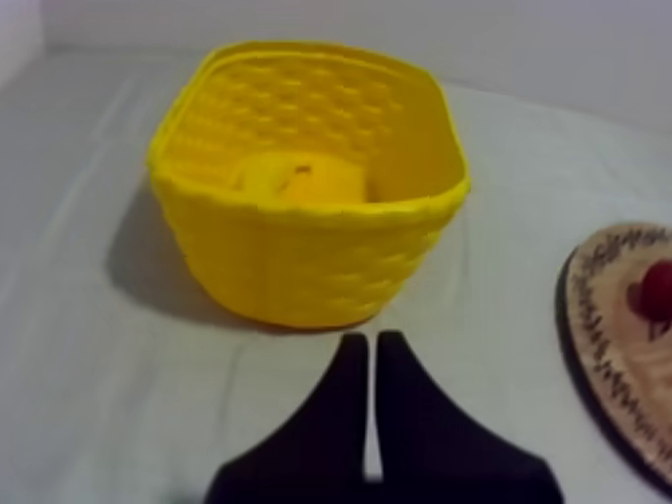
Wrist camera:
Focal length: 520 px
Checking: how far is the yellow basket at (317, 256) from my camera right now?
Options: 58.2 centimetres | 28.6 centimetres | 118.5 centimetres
28.6 centimetres
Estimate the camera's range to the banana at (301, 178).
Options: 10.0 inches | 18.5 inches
18.5 inches
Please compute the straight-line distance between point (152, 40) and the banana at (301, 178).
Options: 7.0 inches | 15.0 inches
15.0 inches
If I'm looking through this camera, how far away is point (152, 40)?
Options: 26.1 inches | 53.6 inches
26.1 inches
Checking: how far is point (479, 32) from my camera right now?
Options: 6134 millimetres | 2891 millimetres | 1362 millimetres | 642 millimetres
642 millimetres
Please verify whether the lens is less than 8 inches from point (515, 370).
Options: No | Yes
No
